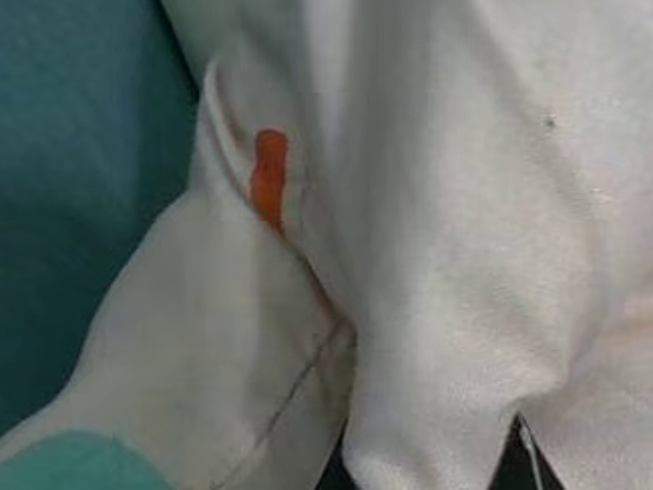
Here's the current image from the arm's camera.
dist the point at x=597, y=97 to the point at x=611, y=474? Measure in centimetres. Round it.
Somewhere around 5 centimeters.
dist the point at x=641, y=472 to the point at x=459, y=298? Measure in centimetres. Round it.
Somewhere around 5 centimeters.
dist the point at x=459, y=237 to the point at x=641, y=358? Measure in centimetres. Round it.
Somewhere around 4 centimeters.
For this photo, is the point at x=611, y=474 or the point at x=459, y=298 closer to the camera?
The point at x=459, y=298 is closer.
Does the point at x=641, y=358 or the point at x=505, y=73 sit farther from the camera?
I think the point at x=641, y=358.
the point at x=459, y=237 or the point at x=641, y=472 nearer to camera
Pretty sure it's the point at x=459, y=237.
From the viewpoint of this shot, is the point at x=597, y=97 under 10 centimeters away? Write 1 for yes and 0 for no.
1
